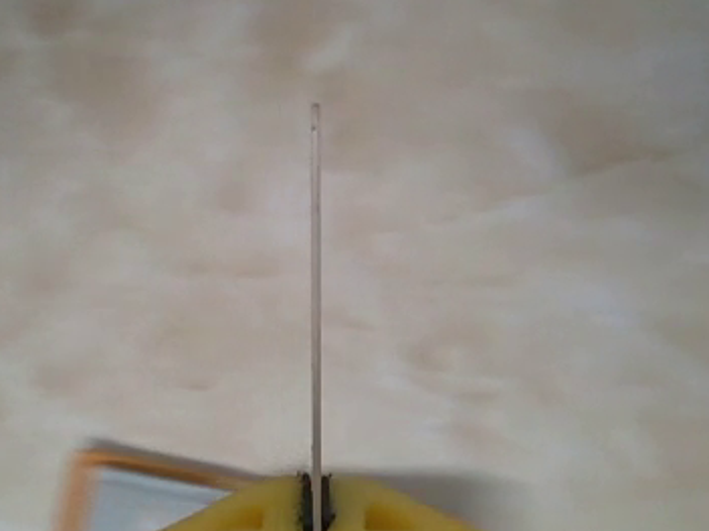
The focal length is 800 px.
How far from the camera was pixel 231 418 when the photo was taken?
284 mm

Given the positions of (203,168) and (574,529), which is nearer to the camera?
(574,529)

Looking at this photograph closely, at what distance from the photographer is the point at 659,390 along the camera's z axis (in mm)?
234

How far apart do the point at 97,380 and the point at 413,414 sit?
12.9 cm

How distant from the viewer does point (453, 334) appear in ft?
0.85

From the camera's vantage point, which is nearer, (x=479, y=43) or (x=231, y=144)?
(x=479, y=43)

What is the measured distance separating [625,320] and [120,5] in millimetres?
254

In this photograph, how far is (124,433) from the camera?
11.80 inches

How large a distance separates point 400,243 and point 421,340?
0.03 m

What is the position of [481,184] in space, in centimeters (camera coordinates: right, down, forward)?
(4.2, -2.7, 26.7)

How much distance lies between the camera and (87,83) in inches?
13.62

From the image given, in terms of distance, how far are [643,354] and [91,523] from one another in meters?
0.20

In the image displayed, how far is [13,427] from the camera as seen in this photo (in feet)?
1.05

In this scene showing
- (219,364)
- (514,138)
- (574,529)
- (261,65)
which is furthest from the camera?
(261,65)

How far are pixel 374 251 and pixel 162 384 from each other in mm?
96

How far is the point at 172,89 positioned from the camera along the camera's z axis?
327mm

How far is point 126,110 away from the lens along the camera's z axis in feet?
1.10

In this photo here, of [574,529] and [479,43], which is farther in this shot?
[479,43]

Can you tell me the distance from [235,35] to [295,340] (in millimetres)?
130

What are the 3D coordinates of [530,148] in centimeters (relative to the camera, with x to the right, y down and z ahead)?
(5.8, -3.9, 26.3)

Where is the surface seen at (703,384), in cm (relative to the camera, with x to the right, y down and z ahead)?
(9.8, 3.3, 23.0)

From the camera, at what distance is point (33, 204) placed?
0.34m

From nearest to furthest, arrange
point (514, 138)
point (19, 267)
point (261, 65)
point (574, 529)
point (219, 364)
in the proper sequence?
point (574, 529) → point (514, 138) → point (219, 364) → point (261, 65) → point (19, 267)
